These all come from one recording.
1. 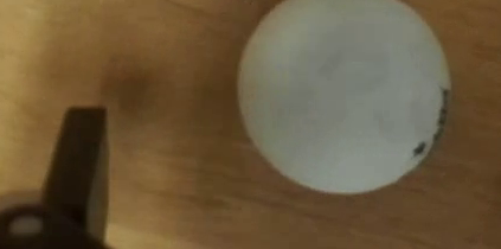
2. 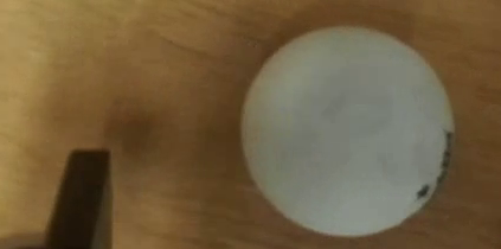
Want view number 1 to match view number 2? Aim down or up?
up
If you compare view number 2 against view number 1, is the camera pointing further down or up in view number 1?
down
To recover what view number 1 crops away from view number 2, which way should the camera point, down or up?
up
